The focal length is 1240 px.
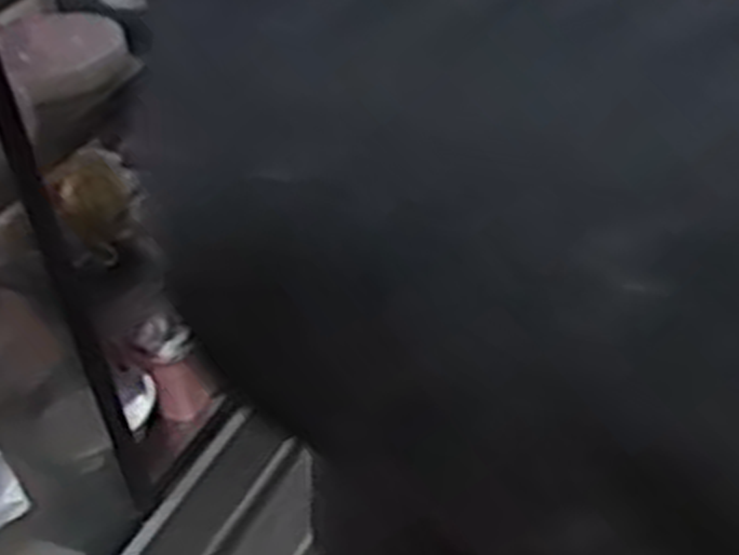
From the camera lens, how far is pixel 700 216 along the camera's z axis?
176mm

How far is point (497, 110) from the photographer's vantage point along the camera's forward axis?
0.20 m

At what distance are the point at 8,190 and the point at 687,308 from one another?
1496 mm

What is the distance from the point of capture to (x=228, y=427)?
166.8 cm

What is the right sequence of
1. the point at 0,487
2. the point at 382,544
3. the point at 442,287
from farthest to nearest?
the point at 0,487
the point at 382,544
the point at 442,287

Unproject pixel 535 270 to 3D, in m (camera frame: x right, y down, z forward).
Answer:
(0.026, -0.001, 0.190)

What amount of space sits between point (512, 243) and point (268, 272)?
0.05 m

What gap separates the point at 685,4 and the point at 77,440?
1564 millimetres

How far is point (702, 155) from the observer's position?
178 mm

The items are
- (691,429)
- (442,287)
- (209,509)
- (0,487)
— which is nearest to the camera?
(691,429)

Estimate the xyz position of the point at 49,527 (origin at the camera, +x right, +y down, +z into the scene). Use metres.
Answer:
(-0.405, 0.319, 1.593)

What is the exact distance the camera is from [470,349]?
0.650ft

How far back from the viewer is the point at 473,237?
195mm

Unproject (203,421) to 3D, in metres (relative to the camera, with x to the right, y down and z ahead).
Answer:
(-0.227, 0.199, 1.722)

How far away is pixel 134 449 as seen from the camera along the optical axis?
5.755ft

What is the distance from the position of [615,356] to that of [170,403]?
1.64m

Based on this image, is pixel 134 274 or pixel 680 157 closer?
pixel 680 157

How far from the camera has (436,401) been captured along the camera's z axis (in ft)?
0.68

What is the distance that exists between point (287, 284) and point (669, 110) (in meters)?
0.07

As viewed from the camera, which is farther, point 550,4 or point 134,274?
point 134,274

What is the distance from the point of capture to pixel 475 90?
20.7 centimetres

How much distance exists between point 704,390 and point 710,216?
0.081 ft
